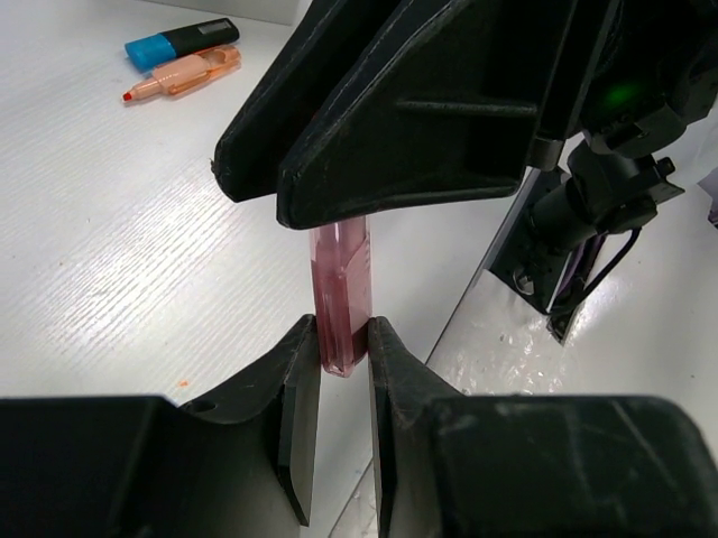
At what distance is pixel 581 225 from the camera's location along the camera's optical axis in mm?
421

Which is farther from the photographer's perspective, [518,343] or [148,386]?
[518,343]

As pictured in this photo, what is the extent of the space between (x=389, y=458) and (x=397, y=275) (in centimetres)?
36.5

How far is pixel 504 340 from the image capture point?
0.41 m

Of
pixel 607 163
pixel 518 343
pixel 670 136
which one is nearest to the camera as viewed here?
pixel 670 136

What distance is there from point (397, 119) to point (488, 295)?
354 mm

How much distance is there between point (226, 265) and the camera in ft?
1.10

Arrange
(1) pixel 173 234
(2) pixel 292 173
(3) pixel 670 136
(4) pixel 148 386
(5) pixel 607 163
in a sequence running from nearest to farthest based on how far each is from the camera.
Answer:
(2) pixel 292 173
(3) pixel 670 136
(4) pixel 148 386
(1) pixel 173 234
(5) pixel 607 163

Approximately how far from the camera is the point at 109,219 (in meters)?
0.32

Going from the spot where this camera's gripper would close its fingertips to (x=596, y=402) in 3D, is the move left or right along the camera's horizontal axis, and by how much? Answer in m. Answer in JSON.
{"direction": "right", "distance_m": 0.024}

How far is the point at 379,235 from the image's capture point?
0.40m

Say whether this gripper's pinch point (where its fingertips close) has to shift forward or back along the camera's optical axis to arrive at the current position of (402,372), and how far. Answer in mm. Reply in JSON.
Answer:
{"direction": "back", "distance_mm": 57}

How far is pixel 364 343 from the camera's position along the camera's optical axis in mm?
112

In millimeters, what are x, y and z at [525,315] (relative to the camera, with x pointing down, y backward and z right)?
(40, -433, 162)

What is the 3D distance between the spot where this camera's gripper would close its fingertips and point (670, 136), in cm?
18.8

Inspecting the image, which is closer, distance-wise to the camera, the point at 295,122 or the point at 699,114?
the point at 295,122

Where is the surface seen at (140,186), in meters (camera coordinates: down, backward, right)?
(-0.068, -0.334, -0.170)

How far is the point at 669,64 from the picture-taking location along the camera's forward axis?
18.5 cm

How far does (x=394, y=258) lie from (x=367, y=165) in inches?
12.16

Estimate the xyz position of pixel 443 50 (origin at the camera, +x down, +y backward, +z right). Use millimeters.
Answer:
(-48, -94, 17)

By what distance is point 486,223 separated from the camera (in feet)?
1.51

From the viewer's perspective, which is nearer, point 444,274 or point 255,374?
point 255,374

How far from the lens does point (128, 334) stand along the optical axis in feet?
0.96

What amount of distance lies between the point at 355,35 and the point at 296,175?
0.134ft

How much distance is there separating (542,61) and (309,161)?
0.07 m

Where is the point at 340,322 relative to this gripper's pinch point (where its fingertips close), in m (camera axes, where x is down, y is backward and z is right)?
(-0.002, 0.015, -0.001)

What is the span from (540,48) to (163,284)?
285mm
